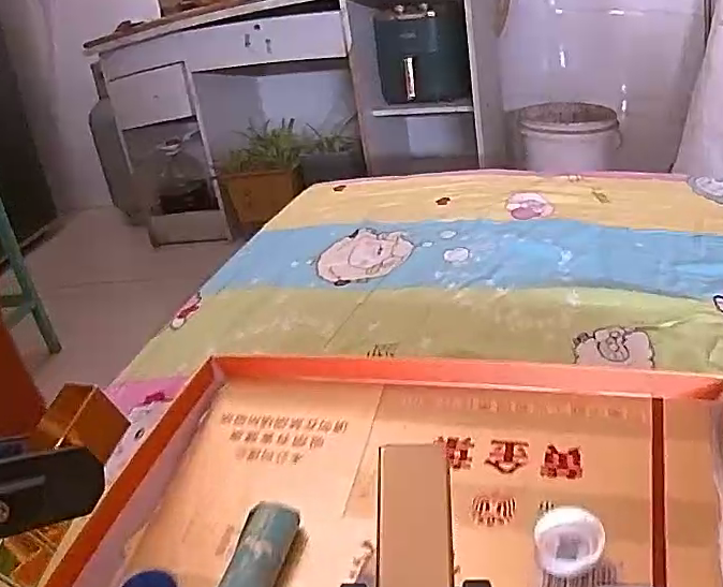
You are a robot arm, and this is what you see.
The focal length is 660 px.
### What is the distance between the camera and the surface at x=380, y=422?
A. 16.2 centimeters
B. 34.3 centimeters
B

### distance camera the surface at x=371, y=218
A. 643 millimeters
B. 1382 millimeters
A

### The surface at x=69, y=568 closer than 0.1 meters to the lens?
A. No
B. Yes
A

